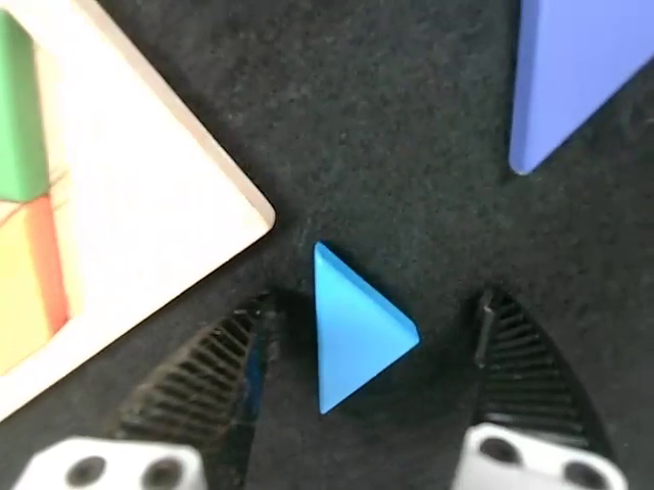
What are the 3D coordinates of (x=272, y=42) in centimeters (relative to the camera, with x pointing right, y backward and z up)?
(-1.0, -9.1, 3.8)

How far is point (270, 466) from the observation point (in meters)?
0.147

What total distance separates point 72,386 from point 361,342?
8.4cm

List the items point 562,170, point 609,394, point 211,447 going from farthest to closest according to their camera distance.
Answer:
point 609,394
point 562,170
point 211,447

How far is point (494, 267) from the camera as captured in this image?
11.5 cm

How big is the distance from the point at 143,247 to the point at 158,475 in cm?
5.3

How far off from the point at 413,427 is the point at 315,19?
0.115m

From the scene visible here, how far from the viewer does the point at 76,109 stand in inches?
3.76

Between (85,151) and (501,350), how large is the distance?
9.8cm

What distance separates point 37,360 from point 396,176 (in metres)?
0.102

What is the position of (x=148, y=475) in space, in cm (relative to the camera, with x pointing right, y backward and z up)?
(-2.7, -7.3, -3.7)

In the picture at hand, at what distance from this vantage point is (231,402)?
90 millimetres

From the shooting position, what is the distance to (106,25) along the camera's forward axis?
87mm

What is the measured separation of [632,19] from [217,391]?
10.3cm

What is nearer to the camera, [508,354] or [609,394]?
[508,354]

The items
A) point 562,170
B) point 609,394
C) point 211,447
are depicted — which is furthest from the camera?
point 609,394

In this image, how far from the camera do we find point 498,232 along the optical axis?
0.363 ft

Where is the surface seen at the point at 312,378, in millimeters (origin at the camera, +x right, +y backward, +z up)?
(-3, -131, -40)

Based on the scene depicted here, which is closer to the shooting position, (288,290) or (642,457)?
(288,290)

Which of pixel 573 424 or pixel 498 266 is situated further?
pixel 498 266

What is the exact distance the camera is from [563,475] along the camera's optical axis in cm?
7.2

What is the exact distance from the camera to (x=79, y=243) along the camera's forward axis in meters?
0.109

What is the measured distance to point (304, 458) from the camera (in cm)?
14.6
